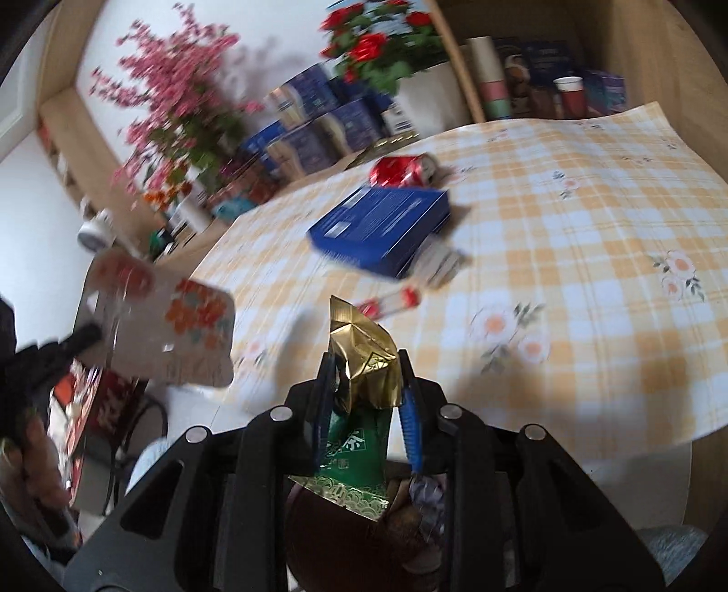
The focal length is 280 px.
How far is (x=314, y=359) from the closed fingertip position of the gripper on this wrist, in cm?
14.8

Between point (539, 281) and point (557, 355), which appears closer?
point (557, 355)

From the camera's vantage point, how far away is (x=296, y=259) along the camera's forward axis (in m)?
0.42

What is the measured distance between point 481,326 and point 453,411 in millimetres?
148

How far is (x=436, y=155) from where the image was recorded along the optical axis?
47.3 cm

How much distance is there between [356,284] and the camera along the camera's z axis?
315mm

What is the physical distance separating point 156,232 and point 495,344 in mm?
2009

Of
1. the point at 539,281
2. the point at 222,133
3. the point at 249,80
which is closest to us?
the point at 539,281

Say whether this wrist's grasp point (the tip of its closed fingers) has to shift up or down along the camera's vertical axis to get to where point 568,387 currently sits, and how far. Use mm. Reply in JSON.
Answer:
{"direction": "down", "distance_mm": 27}

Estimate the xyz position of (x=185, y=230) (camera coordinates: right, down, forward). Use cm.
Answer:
(-95.8, -33.2, 125.5)

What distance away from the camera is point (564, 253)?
211mm

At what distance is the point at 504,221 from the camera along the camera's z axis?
277mm

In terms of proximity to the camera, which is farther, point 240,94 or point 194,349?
point 240,94

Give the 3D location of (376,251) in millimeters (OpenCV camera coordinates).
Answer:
(12, -39, 266)

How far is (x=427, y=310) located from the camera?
246 mm

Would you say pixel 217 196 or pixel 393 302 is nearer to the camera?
pixel 393 302

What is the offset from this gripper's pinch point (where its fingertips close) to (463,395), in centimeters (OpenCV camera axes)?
(6.8, 3.6, 5.0)

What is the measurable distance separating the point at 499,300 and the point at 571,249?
9.5cm

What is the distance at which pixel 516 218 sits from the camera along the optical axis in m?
0.27

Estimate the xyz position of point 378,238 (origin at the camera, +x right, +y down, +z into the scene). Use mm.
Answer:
(14, -55, 281)

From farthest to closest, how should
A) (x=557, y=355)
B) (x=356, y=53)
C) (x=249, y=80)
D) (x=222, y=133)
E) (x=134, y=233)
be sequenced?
(x=134, y=233) → (x=222, y=133) → (x=249, y=80) → (x=356, y=53) → (x=557, y=355)

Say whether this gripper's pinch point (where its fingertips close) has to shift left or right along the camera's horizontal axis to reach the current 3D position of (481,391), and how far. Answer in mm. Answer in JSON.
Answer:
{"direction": "right", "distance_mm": 80}

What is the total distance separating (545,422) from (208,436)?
0.18m

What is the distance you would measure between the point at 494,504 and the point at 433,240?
0.745ft

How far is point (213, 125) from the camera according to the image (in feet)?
2.91

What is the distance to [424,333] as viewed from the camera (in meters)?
0.23

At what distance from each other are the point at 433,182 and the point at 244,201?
69.8cm
